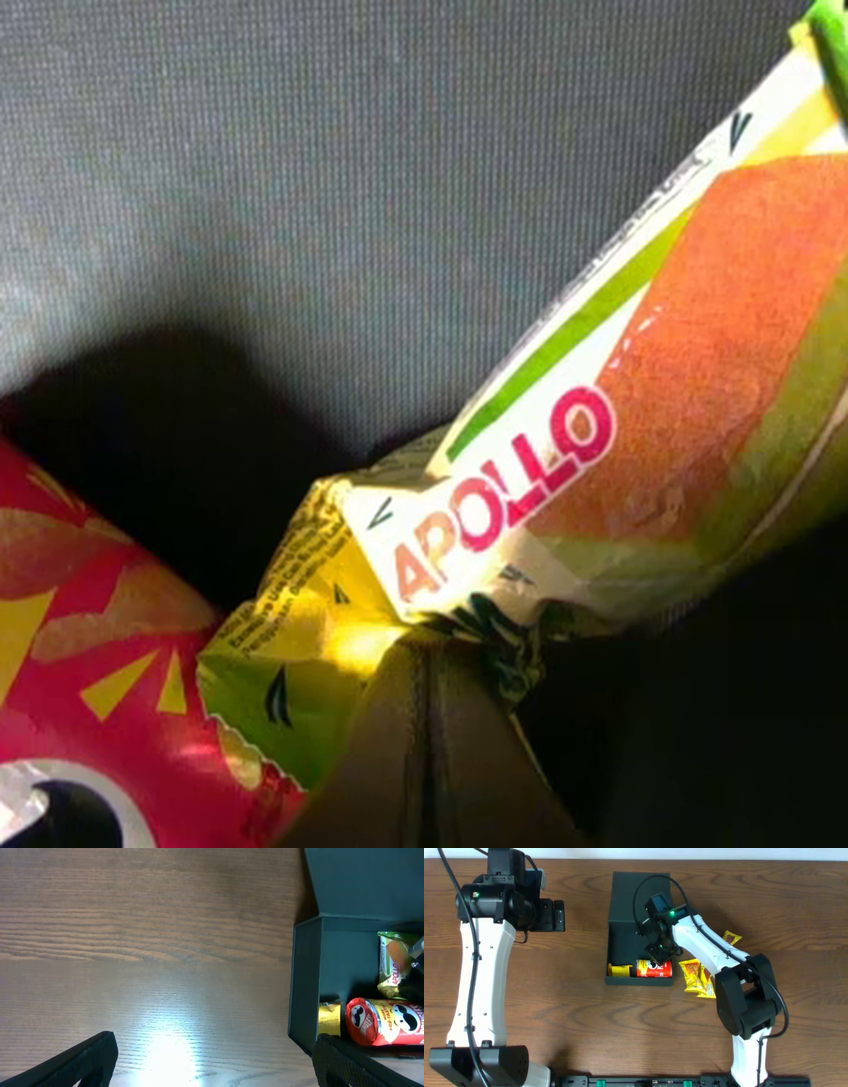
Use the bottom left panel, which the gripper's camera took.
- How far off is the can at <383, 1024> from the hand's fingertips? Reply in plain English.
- Straight-line range from the fingertips to the can at <383, 1024>: 301 mm.
